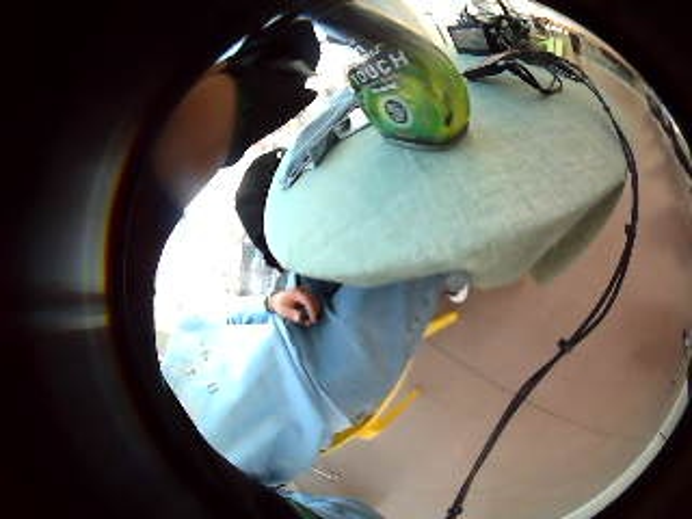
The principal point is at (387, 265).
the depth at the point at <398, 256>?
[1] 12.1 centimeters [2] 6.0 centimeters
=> 1
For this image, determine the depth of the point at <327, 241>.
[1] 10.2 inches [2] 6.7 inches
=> 2
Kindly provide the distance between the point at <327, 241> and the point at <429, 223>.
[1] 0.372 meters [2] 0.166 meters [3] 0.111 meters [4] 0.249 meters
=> 3
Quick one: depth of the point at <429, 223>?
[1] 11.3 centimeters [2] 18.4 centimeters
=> 1
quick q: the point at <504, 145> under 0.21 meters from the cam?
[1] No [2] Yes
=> 2
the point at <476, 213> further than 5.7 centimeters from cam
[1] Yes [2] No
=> 1
